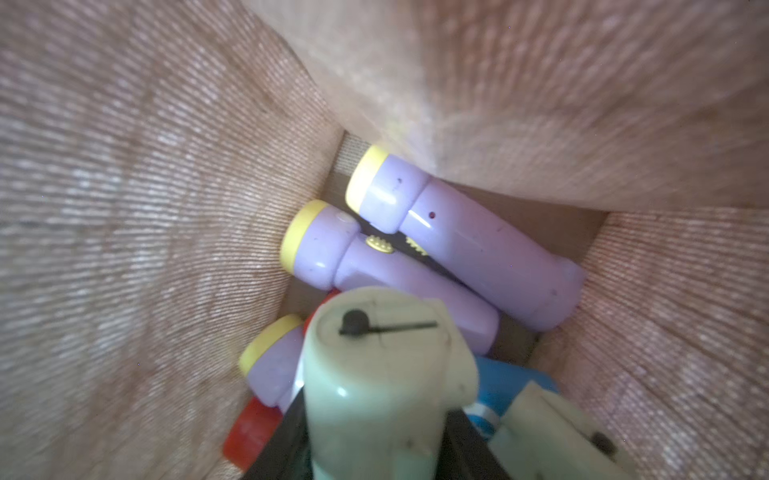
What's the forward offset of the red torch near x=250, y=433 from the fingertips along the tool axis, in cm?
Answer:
3.5 cm
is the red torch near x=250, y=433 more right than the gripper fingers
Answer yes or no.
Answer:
No
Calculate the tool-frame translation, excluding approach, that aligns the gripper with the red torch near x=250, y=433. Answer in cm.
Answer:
7.7 cm left and 8.5 cm down
